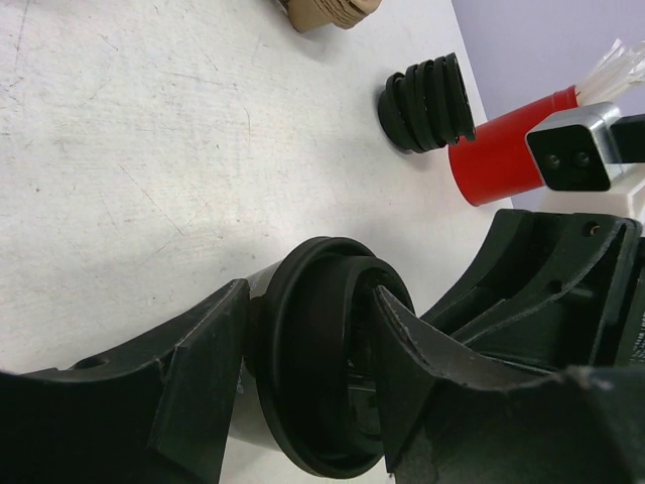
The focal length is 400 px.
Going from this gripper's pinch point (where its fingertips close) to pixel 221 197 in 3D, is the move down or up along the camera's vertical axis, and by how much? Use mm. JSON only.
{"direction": "up", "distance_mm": 48}

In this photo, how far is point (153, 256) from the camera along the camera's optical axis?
0.680 ft

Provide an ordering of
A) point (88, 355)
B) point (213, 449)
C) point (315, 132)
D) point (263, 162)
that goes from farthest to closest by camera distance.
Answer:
point (315, 132), point (263, 162), point (88, 355), point (213, 449)

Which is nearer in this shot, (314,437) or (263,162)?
(314,437)

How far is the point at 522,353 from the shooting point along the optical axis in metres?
0.186

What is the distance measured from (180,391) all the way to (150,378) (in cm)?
1.6

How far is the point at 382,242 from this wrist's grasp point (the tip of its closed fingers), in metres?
0.225

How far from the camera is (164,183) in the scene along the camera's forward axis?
221 mm

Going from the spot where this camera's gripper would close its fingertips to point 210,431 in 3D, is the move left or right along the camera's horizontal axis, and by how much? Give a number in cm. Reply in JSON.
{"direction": "left", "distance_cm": 2.4}

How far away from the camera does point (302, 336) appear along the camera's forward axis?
0.418 ft

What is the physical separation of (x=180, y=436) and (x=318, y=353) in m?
0.050

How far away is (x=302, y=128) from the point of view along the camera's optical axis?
32.0 centimetres

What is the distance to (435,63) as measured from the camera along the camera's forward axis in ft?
1.260

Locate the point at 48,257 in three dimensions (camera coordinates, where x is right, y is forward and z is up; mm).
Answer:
(-119, 172, -5)

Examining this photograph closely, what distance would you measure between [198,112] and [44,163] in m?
0.096

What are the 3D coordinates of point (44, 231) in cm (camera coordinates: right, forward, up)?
(-12.2, 17.4, 0.7)

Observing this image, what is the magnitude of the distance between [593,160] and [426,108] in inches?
7.96

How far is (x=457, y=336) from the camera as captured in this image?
18.2 centimetres

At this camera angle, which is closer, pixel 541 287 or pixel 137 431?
pixel 137 431

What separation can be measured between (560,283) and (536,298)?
0.49 inches

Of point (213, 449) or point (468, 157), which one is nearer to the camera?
point (213, 449)

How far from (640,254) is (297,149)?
22.4 cm

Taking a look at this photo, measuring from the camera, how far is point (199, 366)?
0.307 ft

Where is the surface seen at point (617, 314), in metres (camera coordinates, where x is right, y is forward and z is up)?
(0.138, 0.182, -0.031)

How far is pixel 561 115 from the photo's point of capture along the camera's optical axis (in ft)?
0.720

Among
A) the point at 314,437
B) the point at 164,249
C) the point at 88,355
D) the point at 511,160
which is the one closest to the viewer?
the point at 314,437

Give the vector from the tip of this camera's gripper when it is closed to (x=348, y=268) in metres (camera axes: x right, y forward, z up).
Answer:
(0.015, -0.009, 0.009)
